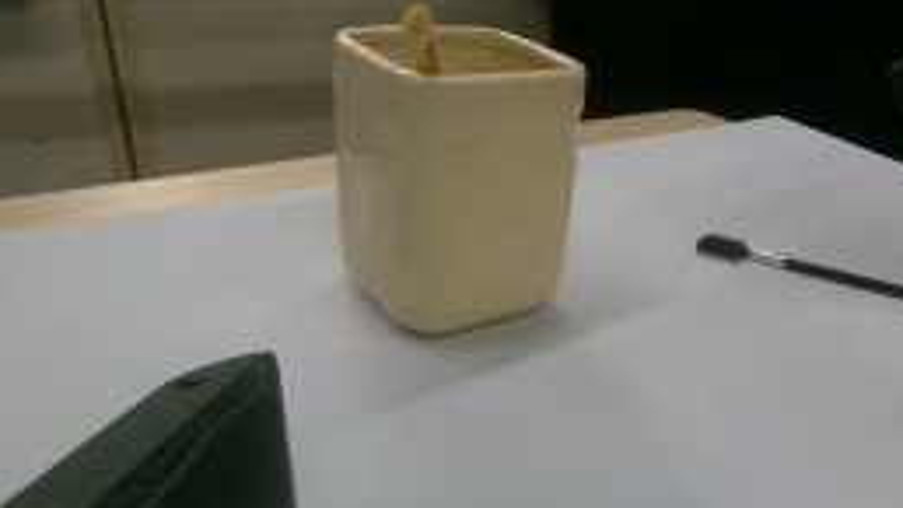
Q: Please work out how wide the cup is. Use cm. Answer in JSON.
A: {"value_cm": 9.8}
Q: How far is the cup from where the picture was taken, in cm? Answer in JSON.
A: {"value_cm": 27.7}
